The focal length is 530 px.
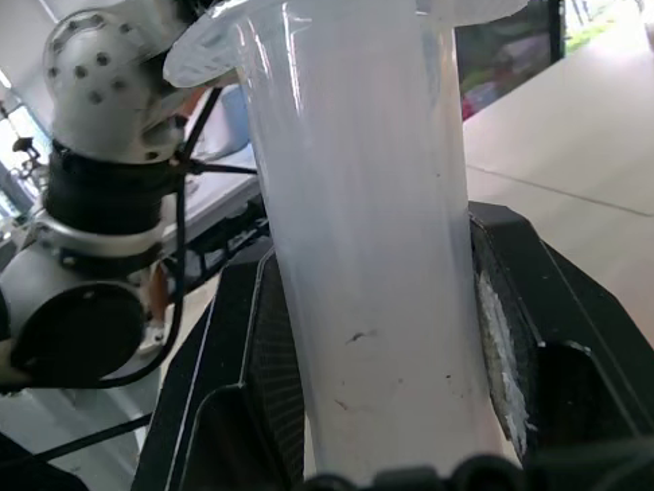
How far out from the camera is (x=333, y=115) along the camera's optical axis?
73mm

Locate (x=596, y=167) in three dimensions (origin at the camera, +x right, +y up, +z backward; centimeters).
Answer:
(21.7, 6.3, -42.1)

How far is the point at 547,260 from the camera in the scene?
0.230ft

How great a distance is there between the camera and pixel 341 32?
70 millimetres

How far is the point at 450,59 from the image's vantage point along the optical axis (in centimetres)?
7.6

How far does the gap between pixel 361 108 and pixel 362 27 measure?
0.035ft

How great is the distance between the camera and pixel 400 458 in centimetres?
8.5

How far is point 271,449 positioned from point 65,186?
0.226 m

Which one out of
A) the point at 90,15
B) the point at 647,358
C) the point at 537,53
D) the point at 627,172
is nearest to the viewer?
the point at 647,358

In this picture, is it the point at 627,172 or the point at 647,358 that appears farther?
the point at 627,172

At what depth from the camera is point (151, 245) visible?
0.932 feet

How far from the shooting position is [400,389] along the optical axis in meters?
0.083

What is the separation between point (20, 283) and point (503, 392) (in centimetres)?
25.8

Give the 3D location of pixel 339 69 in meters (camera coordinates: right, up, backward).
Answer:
(0.002, 0.024, -0.071)

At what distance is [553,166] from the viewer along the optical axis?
1.507ft

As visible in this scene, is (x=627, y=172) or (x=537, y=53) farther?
(x=537, y=53)

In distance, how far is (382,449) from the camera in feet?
0.279

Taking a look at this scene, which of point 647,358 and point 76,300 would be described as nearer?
point 647,358

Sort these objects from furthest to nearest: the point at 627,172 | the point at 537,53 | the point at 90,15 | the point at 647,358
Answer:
1. the point at 537,53
2. the point at 627,172
3. the point at 90,15
4. the point at 647,358

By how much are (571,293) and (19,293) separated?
27.0cm

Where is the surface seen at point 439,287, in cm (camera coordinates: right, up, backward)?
(1.7, -0.6, -7.9)

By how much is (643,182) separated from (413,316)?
1.196ft
